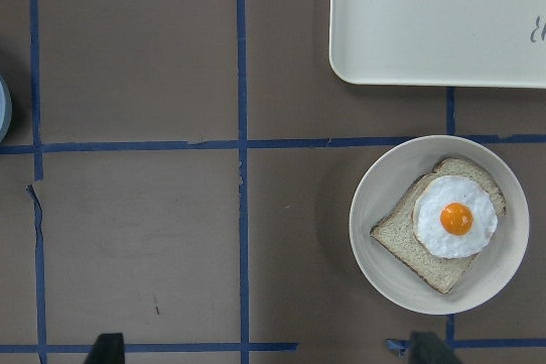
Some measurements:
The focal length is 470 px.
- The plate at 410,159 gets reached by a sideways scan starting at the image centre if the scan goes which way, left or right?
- Right
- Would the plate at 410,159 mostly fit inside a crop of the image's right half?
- Yes
